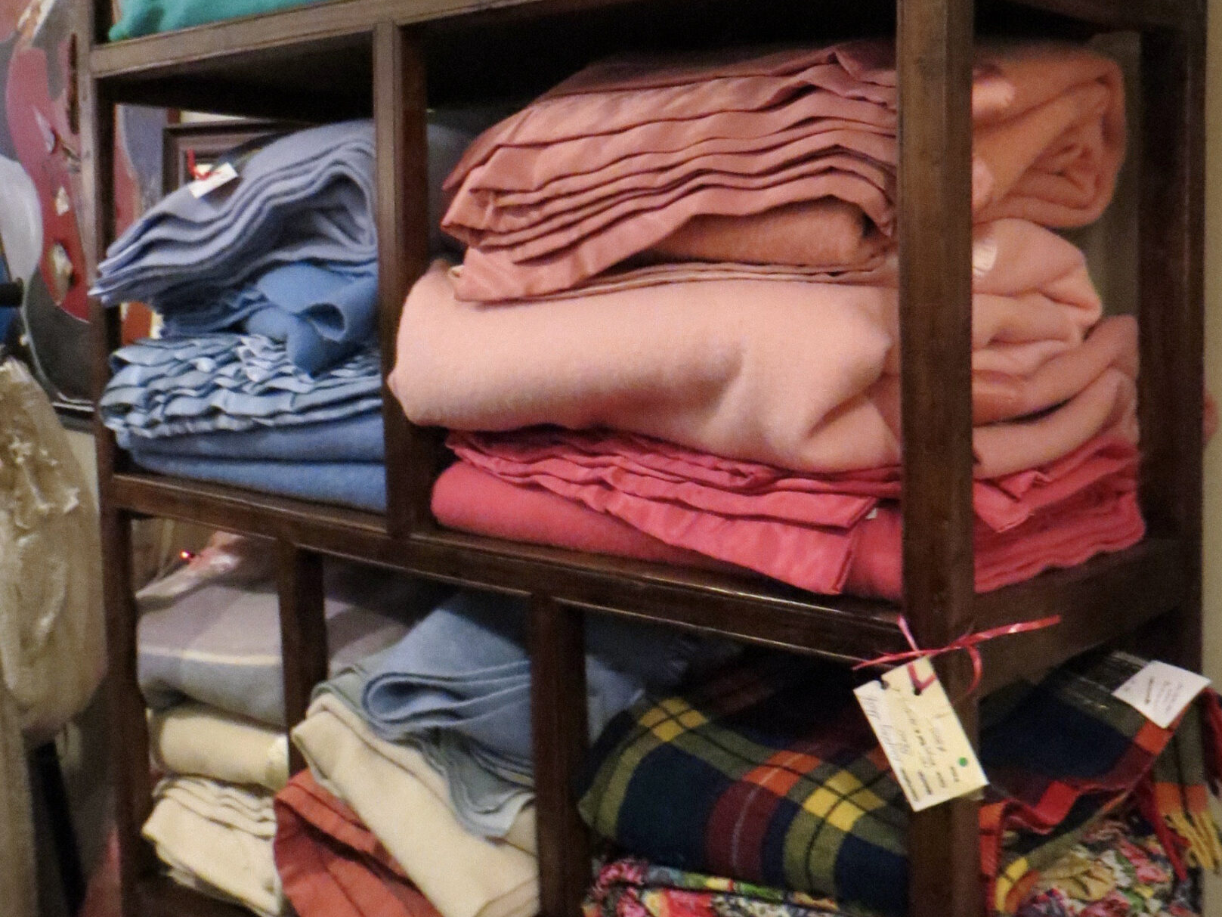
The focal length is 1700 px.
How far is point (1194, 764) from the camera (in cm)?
135.0
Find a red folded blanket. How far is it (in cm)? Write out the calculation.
Position in the image: (774, 509)
Edges: (432, 492), (1140, 527)
Size in pixels = sqrt((1140 - 432)^2 + (527 - 492)^2) = 709 px
True size ≈ 50.7 cm
Distance = focal length * true size / size in pixels = 1700 * 50.7 / 709 = 121.6 cm
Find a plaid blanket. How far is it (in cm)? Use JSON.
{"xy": [848, 803], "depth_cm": 118.5}
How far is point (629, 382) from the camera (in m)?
1.18
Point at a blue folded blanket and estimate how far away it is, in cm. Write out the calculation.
Position in the image: (494, 673)
Edges: (363, 689), (734, 651)
Size in pixels = sqrt((734 - 363)^2 + (689 - 651)^2) = 373 px
True size ≈ 30.2 cm
Distance = focal length * true size / size in pixels = 1700 * 30.2 / 373 = 137.6 cm
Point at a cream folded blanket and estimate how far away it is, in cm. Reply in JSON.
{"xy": [419, 827], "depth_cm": 136.6}
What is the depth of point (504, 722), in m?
1.36
